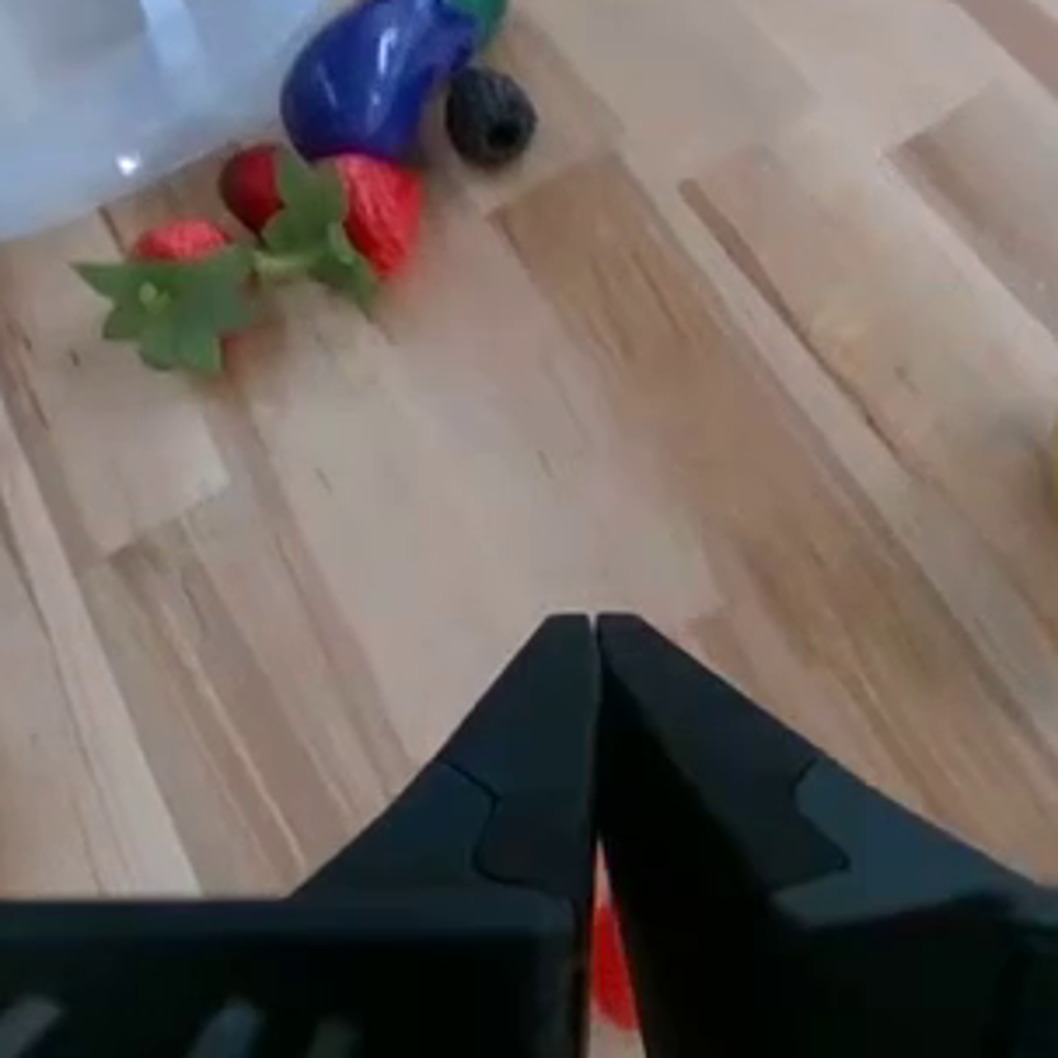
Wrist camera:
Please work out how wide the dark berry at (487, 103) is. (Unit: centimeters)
roughly 2.5 cm
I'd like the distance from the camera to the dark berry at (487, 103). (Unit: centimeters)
roughly 28.8 cm
